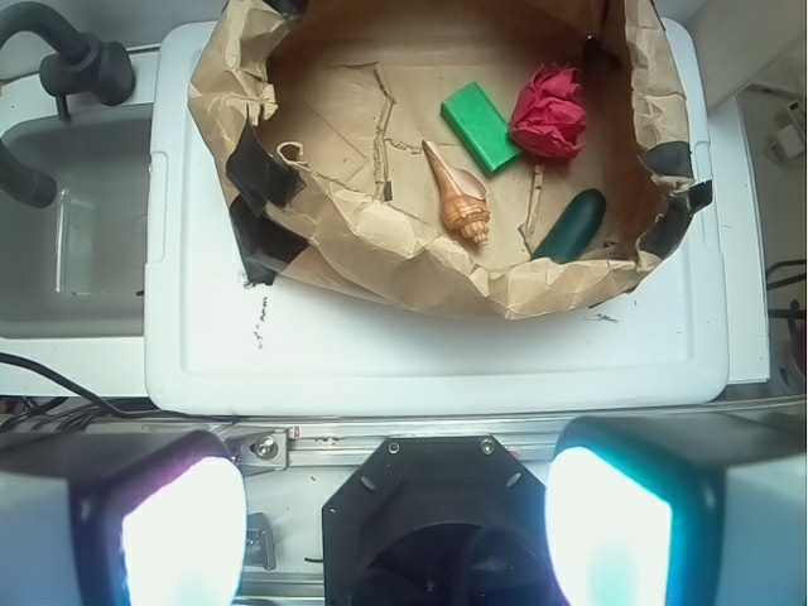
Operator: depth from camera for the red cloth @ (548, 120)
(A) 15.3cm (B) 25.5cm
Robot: (B)
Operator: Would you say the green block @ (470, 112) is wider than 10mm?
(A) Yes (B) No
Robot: (A)
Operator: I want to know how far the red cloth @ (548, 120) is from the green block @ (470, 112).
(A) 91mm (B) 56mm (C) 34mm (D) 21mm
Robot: (B)
